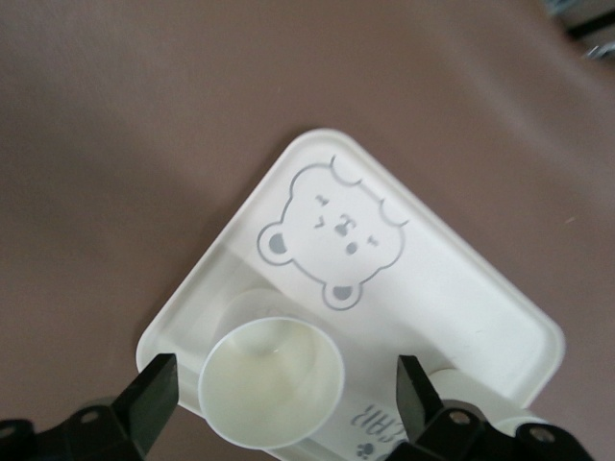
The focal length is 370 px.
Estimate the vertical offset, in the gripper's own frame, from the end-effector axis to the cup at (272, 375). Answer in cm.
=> Go 4.1 cm down.
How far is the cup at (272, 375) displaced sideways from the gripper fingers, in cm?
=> About 1.6 cm left.
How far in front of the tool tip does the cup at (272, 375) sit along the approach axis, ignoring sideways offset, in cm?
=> Roughly 8.5 cm.
